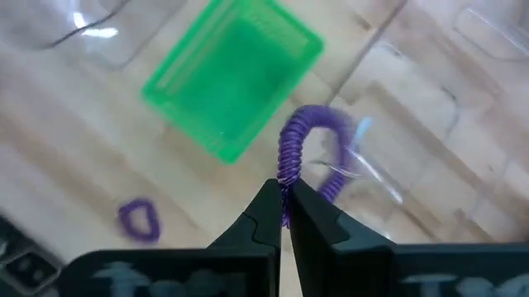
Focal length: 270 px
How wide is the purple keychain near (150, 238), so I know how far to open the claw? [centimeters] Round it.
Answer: roughly 4 cm
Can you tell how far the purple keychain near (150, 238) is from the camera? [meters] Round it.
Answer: roughly 0.31 m
